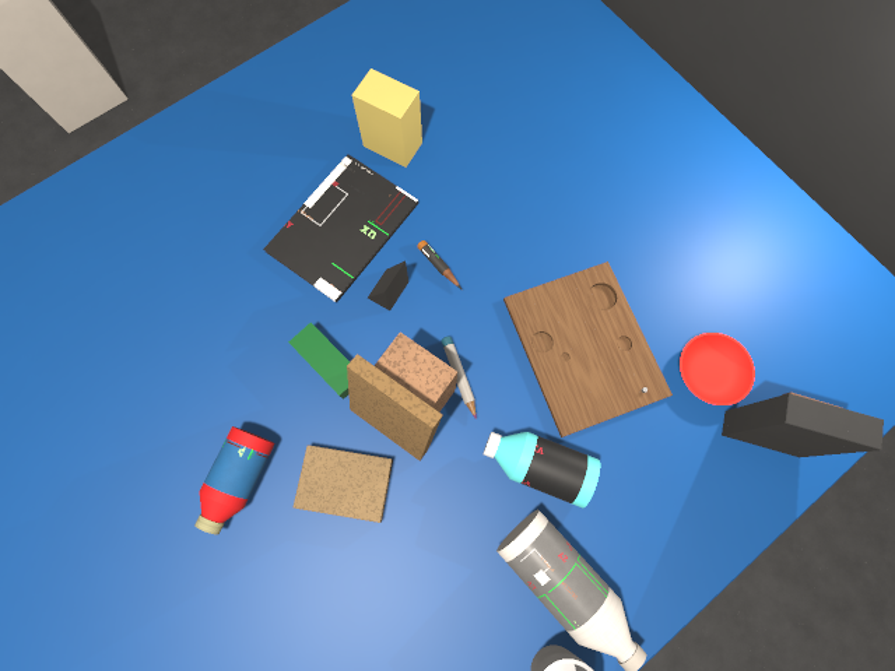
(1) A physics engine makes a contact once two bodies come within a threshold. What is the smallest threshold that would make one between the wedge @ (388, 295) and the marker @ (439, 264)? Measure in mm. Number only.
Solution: 41
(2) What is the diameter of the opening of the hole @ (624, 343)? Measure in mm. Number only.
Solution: 21
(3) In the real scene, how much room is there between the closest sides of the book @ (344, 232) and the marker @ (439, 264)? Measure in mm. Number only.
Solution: 41
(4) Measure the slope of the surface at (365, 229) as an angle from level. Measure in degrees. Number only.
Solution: 0
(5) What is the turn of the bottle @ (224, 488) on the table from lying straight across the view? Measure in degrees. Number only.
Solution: 68
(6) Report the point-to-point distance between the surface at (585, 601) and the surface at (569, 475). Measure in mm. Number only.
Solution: 133
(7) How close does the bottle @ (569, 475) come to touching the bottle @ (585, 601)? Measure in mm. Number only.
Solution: 21
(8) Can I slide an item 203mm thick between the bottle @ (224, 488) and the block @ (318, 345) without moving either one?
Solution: nope
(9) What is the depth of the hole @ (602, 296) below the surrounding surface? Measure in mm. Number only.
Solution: 9
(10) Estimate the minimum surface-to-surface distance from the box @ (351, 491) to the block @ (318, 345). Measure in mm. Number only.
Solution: 66
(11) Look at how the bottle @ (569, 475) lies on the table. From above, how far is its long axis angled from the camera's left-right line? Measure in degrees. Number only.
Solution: 21
